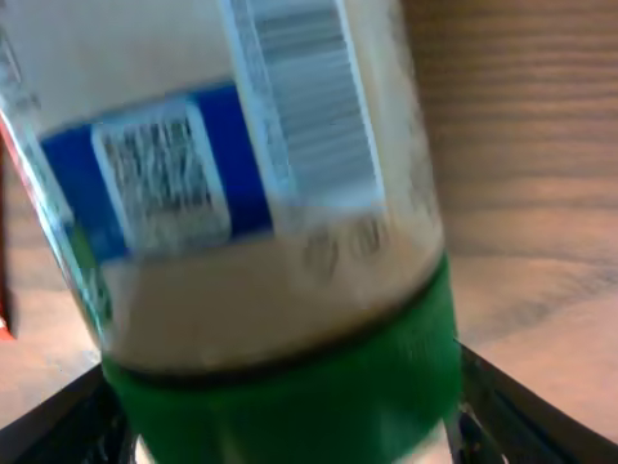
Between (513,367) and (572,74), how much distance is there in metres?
0.087

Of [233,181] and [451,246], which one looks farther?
[451,246]

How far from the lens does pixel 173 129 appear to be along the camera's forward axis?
0.043 m

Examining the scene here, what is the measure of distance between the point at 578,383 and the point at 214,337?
136mm

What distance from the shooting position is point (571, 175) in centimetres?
12.1

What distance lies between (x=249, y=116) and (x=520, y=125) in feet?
0.322

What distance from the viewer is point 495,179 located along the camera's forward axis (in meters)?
0.119

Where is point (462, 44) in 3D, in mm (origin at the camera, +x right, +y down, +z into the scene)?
(40, -49, 110)

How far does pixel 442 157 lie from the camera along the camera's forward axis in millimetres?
116

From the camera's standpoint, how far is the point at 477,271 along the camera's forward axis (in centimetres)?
12.5

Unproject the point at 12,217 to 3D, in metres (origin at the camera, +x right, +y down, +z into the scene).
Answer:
(-0.080, -0.004, 0.107)

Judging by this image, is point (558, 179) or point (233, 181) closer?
point (233, 181)

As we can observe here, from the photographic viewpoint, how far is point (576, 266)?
128 mm

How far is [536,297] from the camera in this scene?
0.424 feet

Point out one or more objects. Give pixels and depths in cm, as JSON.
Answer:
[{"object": "bottle", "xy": [262, 193], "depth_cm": 4.6}]

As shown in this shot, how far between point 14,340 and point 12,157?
0.053 metres

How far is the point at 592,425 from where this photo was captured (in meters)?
0.143

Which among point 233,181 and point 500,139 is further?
point 500,139
